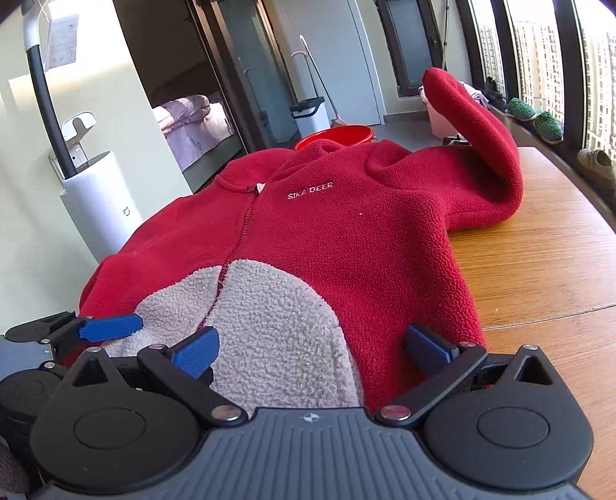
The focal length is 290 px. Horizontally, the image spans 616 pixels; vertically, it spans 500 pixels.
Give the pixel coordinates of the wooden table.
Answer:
[539,269]

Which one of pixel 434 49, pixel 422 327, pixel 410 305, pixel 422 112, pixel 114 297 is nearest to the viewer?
pixel 422 327

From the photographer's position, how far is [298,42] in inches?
69.73

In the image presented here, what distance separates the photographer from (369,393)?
0.414 ft

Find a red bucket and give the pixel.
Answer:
(338, 137)

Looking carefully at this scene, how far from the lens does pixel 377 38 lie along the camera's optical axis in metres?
1.663

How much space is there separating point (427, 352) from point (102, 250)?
581 mm

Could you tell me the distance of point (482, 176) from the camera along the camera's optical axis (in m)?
0.211

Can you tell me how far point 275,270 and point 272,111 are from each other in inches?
86.23

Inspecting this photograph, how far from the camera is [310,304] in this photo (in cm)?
18.0

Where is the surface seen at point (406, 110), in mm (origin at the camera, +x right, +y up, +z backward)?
(794, 1249, -2037)

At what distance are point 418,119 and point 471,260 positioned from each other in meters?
2.294

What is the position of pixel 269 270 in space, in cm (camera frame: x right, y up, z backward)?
(-3.1, -0.6, -22.2)

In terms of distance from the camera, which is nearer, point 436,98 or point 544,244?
point 544,244

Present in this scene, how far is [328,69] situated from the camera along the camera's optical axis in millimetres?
1900

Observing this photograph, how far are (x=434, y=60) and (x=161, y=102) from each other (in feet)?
7.244

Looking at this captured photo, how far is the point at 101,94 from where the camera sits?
0.543 metres

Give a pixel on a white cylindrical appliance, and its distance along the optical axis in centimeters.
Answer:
[99, 200], 39.3 centimeters

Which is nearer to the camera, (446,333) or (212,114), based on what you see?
(446,333)

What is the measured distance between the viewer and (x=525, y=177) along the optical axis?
22.4 centimetres
